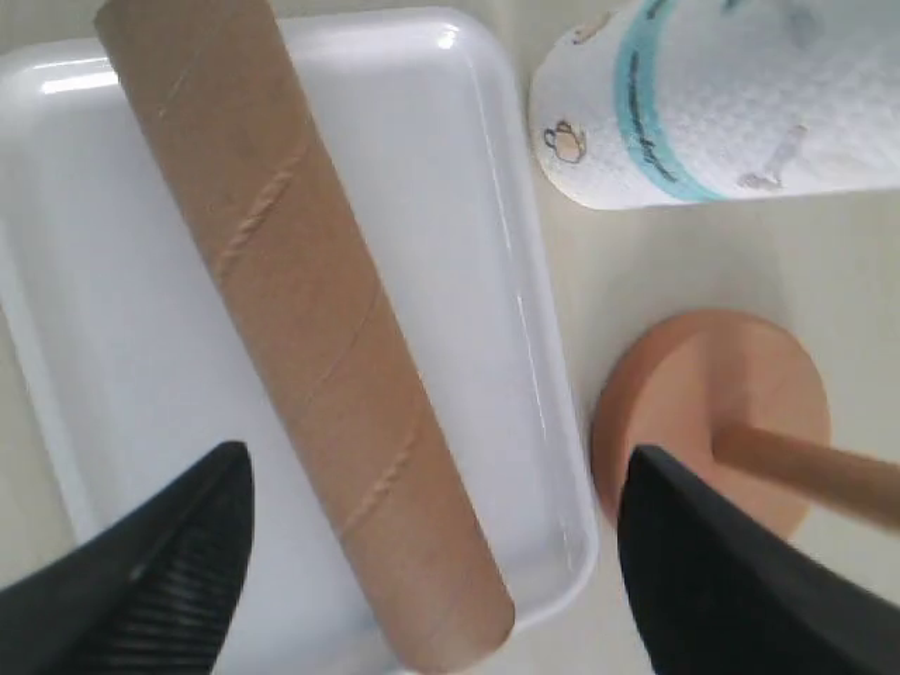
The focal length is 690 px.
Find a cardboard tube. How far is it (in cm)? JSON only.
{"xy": [207, 76], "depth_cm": 19.7}
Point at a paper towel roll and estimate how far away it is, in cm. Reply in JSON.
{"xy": [677, 101], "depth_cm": 21.8}
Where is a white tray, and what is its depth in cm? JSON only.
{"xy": [142, 378], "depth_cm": 24.6}
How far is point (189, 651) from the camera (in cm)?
9.2
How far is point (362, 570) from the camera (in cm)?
24.2
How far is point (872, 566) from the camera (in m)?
0.399
